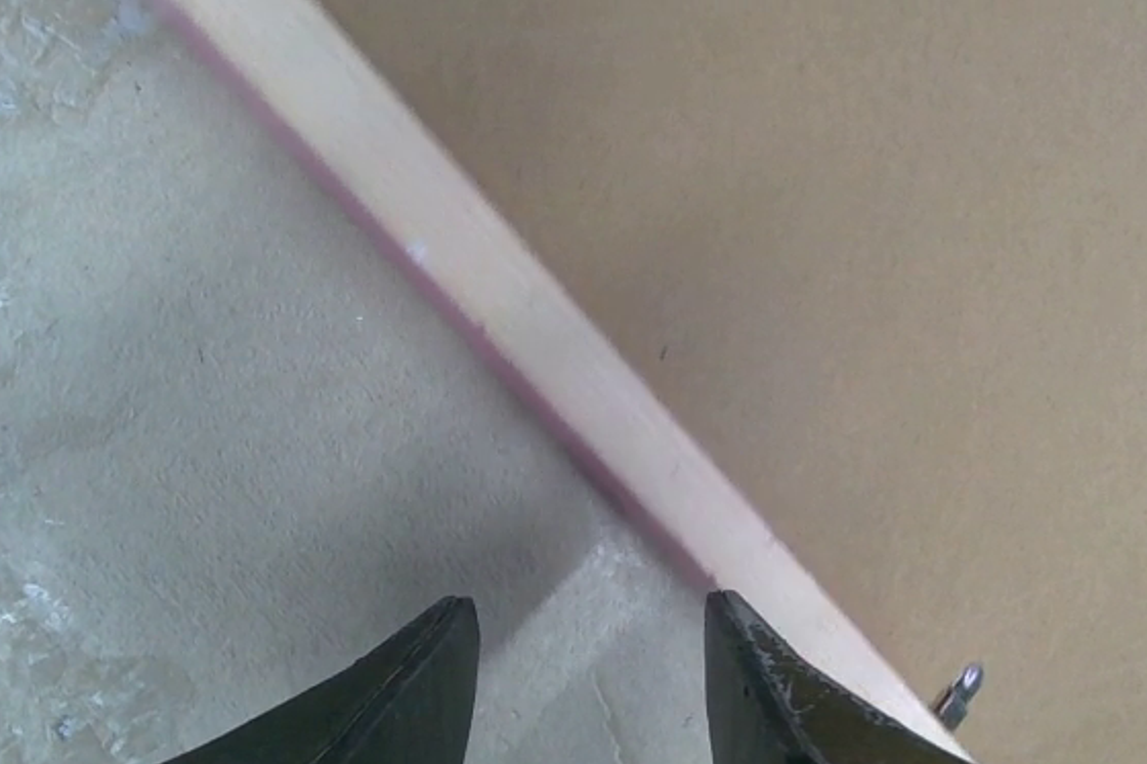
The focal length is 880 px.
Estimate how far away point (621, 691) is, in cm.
18.2
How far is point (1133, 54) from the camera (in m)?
0.21
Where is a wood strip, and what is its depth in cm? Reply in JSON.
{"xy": [242, 5], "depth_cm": 13.8}
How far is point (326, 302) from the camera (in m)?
0.15
